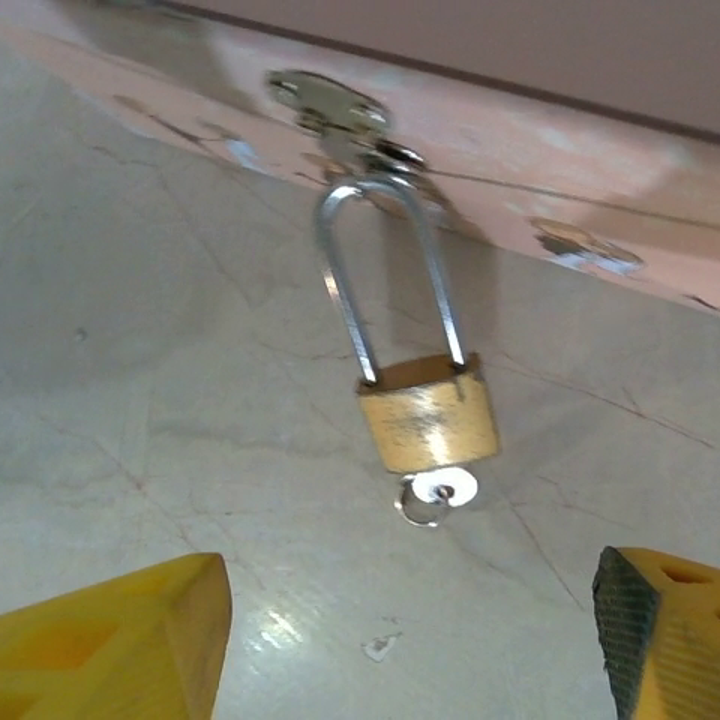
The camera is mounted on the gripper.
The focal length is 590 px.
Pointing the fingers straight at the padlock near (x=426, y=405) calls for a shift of 0.3 centimeters to the right and 0.4 centimeters up.
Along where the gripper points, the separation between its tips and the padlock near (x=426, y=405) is 4.9 centimeters.
